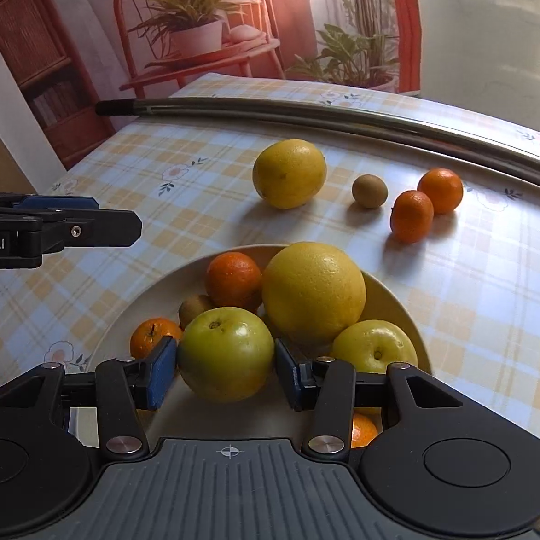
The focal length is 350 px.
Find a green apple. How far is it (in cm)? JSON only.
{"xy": [226, 353], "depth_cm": 12.1}
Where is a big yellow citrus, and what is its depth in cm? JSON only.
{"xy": [313, 291], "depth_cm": 16.6}
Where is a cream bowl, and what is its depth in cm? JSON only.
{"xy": [393, 304], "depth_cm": 17.3}
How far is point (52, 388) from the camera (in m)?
0.075
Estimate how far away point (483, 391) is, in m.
0.146
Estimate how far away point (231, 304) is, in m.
0.197
